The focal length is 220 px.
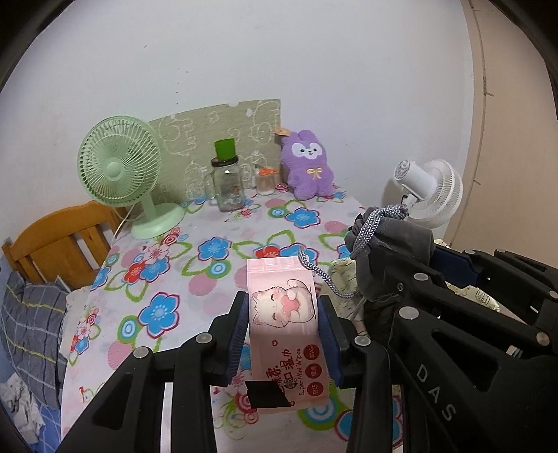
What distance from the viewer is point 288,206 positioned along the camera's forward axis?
0.561 meters

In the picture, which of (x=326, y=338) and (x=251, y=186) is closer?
(x=326, y=338)

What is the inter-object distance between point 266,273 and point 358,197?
2.576 ft

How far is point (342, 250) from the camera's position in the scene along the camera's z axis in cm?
40.6

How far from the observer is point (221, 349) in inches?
2.84

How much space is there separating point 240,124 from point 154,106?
0.898 feet

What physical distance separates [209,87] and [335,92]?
0.390 m

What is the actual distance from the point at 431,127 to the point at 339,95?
1.654ft

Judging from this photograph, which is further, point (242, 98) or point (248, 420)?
point (242, 98)

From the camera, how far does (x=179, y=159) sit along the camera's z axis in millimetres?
562

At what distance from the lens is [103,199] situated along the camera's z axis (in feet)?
1.193

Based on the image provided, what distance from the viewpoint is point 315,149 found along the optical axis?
1.871 ft

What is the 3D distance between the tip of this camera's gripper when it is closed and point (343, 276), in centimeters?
12.7

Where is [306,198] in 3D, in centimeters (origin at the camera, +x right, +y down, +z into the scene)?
(6.9, -12.5, 58.1)

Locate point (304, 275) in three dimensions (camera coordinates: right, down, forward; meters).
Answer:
(0.014, 0.019, 0.125)

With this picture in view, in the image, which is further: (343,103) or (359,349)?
(343,103)

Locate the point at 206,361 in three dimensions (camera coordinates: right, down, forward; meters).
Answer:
(-0.027, 0.043, 0.067)

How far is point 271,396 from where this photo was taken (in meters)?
0.089

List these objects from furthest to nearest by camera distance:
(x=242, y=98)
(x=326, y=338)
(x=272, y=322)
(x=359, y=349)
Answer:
(x=242, y=98)
(x=272, y=322)
(x=326, y=338)
(x=359, y=349)

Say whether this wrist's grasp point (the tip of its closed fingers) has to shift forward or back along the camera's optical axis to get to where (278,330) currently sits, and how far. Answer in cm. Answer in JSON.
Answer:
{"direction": "back", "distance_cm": 2.3}

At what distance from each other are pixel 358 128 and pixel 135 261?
0.790 m

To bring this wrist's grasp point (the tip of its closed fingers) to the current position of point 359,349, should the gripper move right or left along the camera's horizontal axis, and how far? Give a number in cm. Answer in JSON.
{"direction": "right", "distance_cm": 2.9}

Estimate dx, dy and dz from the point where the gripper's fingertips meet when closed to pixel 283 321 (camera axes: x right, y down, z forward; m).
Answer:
(0.002, 0.007, -0.021)

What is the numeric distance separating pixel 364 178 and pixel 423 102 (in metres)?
0.466

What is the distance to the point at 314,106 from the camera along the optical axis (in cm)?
56.8

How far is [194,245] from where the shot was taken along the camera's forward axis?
0.445 metres

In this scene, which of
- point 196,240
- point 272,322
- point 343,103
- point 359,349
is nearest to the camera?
point 359,349
